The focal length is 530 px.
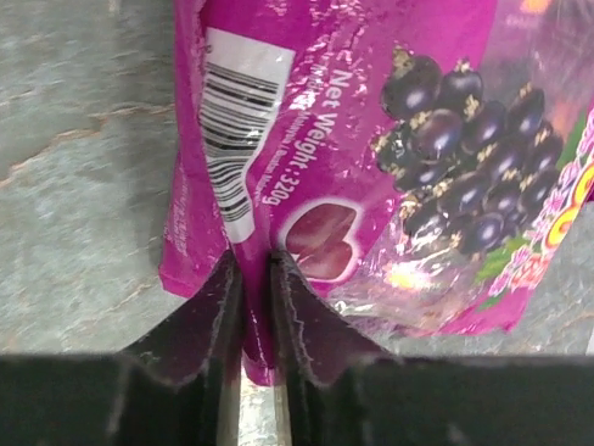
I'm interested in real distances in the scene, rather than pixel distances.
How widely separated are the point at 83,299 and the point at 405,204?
0.364ft

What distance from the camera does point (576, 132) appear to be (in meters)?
0.17

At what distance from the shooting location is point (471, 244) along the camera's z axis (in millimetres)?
166

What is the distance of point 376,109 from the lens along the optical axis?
0.13 metres

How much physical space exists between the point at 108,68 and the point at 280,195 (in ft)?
0.23

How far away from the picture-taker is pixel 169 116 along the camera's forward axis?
16.8cm

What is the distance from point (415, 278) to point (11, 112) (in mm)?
128

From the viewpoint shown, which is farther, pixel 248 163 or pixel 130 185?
pixel 130 185

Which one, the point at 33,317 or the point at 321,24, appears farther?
the point at 33,317

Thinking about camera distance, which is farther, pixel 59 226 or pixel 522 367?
pixel 59 226

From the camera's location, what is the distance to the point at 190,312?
0.10 meters

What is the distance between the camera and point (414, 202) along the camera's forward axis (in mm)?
146

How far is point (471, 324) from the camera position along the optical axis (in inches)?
7.45

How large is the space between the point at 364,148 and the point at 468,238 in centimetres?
5.4

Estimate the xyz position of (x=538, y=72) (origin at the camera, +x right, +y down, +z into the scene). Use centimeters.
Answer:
(6.6, -4.2, 14.7)

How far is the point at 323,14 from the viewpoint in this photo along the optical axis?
111mm

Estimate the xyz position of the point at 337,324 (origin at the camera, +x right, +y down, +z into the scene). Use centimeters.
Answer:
(0.7, 1.8, 9.3)
